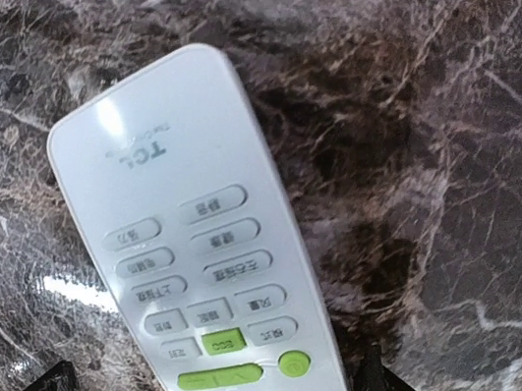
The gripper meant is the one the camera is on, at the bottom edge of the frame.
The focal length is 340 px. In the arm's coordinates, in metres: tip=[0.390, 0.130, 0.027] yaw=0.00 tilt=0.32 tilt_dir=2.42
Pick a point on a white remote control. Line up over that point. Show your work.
White remote control: at (163, 166)
Spot straight below the gripper: (216, 382)
Gap right in the image ≈ -0.011 m
Gap up in the image ≈ 0.065 m
Image right, in the arm's axes = (cos(yaw), sin(yaw)) = (cos(0.00), sin(0.00)) = (1.000, 0.000)
Image up, in the arm's axes = (-sin(yaw), cos(yaw)) = (0.000, 1.000)
Move = gap right * image right + gap up * image up = -0.011 * (1.000, 0.000) + 0.065 * (0.000, 1.000) = (-0.011, 0.065) m
Goal = tip + move = (0.390, 0.130) + (-0.011, 0.065) = (0.379, 0.195) m
Length of the move = sqrt((-0.011)^2 + 0.065^2) = 0.066 m
Lined up before moving (within 0.02 m)? 0.066 >= 0.02, so no
